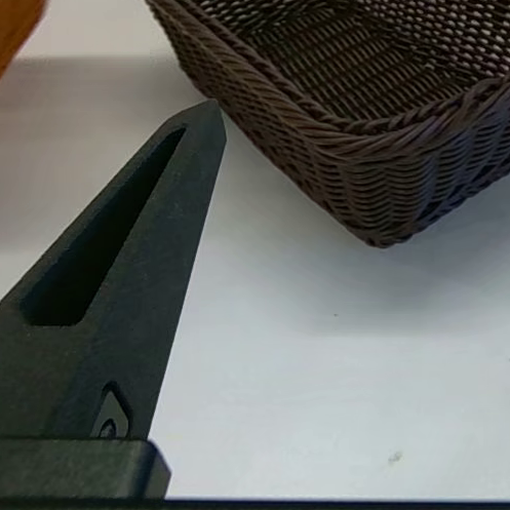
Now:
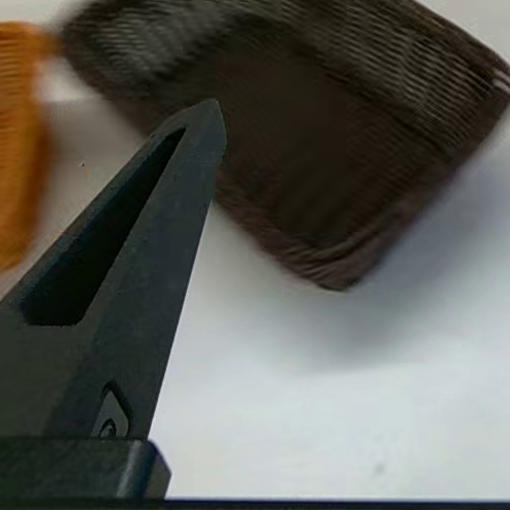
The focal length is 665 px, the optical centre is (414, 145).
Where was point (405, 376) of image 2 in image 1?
[443, 346]
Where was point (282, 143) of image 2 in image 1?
[333, 100]
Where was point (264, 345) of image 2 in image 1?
[267, 291]
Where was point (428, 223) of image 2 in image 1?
[491, 191]
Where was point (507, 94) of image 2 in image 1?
out of view
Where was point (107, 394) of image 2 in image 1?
on the gripper
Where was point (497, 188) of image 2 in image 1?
out of view
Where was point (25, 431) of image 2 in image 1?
on the gripper
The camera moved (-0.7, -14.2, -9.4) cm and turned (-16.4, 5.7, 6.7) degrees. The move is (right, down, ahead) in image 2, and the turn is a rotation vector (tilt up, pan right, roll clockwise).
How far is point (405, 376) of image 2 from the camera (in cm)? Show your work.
In image 1: (443, 346)
Lens distortion: small
With the camera's turn undone = (443, 346) rotated by (16.4, -5.7, -6.7) degrees = (388, 149)
Shift in y = 149 - 376 = -227 px
Pixels from centre = 149 - 145 = 4 px
Depth = (focal length × move down - pixels from centre × move ahead) / shift = (665 × (-14.2) - 4 × (-9.4)) / (-227) = (-9443 - (-37.6)) / (-227) = -9405.4 / (-227) = 41.4 cm
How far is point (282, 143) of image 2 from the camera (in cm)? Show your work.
In image 1: (333, 100)
Lens distortion: small
With the camera's turn undone = (333, 100) rotated by (16.4, -5.7, -6.7) degrees = (240, -88)
Shift in y = -88 - 143 = -231 px
Pixels from centre = -88 - 145 = -233 px
Depth = (focal length × move down - pixels from centre × move ahead) / shift = (665 × (-14.2) - (-233) × (-9.4)) / (-231) = (-9443 - 2190.2) / (-231) = -11633.2 / (-231) = 50.4 cm
